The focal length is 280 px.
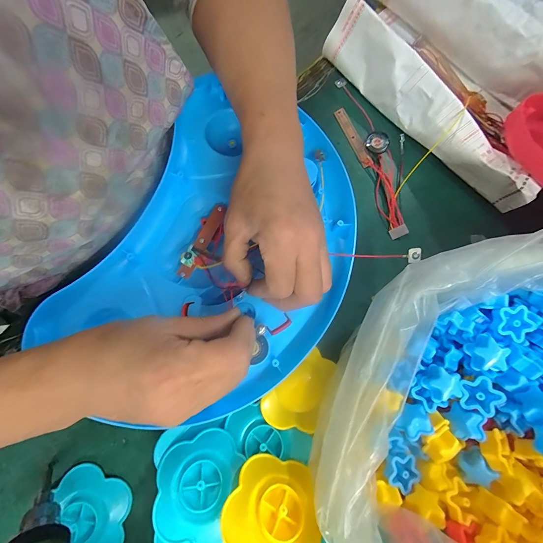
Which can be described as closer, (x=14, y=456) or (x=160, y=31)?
(x=160, y=31)

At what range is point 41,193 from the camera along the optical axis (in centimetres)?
17.3

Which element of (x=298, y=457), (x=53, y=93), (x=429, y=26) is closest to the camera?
(x=53, y=93)

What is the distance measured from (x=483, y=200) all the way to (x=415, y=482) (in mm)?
301

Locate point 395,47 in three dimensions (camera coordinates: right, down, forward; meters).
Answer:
(0.135, -0.245, 0.304)

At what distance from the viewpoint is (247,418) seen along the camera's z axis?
0.26 metres

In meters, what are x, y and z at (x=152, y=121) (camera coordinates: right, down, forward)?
(-0.089, -0.111, 0.206)

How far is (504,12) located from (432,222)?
0.841 ft

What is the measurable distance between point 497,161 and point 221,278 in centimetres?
30.5

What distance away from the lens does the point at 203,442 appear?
248mm

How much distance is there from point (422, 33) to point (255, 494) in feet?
1.82

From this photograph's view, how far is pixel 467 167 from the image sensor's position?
0.993 ft

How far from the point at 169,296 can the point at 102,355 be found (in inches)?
4.16

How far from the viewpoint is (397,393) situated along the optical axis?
21.2 cm

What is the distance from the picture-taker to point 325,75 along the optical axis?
35.7 centimetres

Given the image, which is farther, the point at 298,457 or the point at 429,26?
the point at 429,26

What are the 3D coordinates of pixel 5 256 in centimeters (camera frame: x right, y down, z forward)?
(-17.7, -1.0, 18.5)

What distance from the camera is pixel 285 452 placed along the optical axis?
244 millimetres

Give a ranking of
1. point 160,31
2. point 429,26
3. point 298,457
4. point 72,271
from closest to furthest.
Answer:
point 160,31 → point 298,457 → point 72,271 → point 429,26

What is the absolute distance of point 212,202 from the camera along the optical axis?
285 millimetres

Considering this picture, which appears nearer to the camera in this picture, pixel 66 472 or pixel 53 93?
pixel 53 93

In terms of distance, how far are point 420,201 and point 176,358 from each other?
31.8 cm

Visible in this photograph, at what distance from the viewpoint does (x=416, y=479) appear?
206 millimetres
